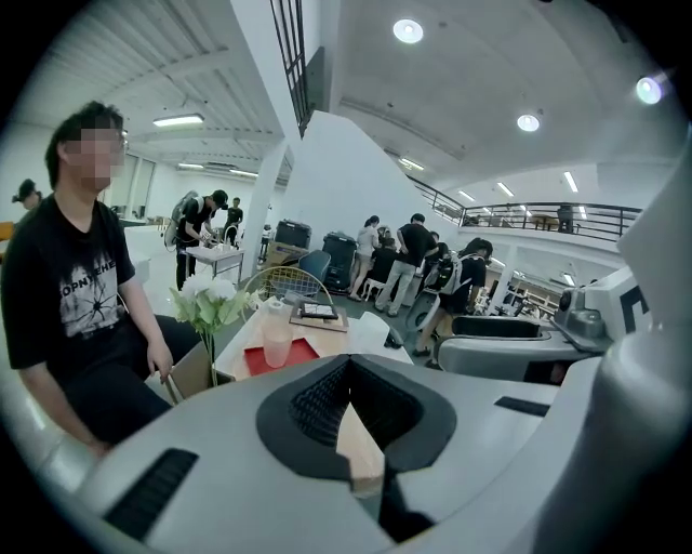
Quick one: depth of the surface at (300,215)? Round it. roughly 293 cm
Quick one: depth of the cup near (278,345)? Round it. roughly 37 cm
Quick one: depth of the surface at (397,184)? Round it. roughly 316 cm
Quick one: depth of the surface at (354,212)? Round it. roughly 309 cm
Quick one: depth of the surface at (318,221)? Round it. roughly 300 cm
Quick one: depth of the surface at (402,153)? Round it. roughly 425 cm
